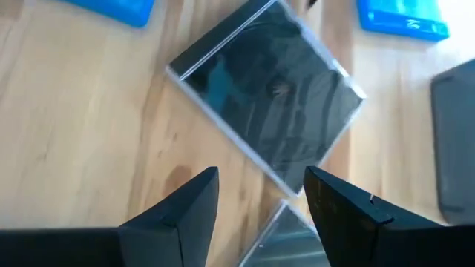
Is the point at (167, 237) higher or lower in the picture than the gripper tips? Lower
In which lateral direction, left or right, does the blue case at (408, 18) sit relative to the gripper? Right
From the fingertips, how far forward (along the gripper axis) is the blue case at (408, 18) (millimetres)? 196 mm
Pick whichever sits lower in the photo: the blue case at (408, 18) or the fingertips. The fingertips
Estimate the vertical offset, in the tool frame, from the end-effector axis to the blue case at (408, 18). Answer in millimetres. Up by 84 mm
